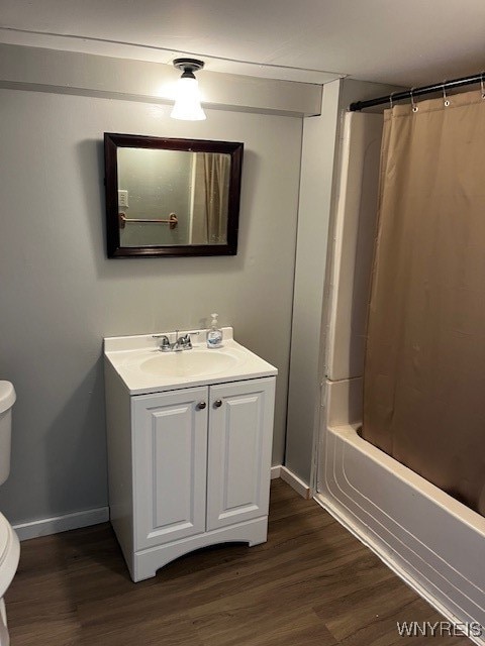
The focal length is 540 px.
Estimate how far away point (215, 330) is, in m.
2.50
